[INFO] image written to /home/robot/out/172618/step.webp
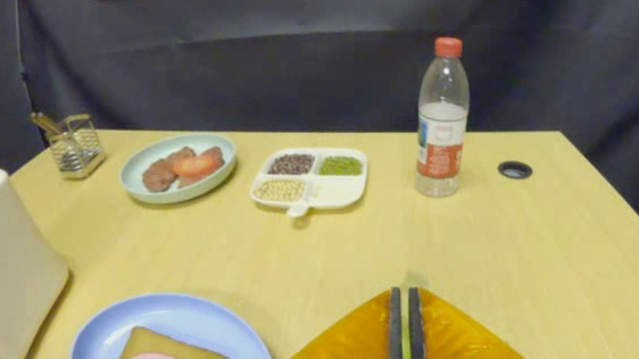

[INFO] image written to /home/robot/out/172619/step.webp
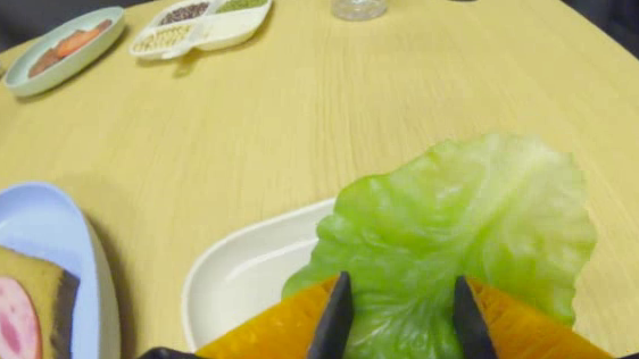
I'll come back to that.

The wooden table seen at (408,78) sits 282 mm from the camera.
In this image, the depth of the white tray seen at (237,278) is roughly 175 mm.
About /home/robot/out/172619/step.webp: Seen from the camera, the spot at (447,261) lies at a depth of 137 mm.
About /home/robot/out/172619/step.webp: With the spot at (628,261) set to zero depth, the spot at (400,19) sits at 222 mm.
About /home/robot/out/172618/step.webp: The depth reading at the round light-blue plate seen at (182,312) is 319 mm.
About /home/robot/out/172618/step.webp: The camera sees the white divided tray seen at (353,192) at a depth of 495 mm.
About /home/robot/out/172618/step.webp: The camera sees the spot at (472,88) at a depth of 732 mm.
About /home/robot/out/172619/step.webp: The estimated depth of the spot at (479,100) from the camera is 251 mm.
